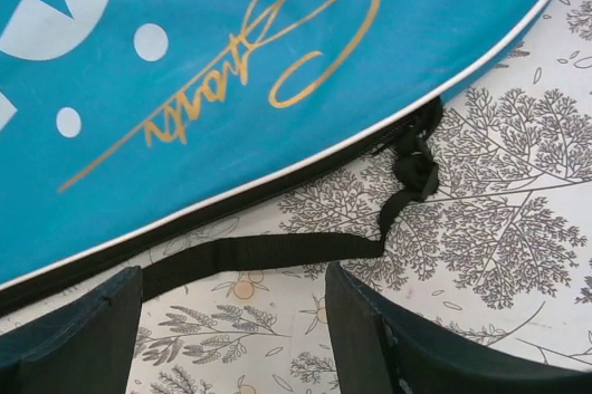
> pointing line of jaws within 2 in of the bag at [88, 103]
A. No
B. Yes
A
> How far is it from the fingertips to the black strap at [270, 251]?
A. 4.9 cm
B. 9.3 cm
B
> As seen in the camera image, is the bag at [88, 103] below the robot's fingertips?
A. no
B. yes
A
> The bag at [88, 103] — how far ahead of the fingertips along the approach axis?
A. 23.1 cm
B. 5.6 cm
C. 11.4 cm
C
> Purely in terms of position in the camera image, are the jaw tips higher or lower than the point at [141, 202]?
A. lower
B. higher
A
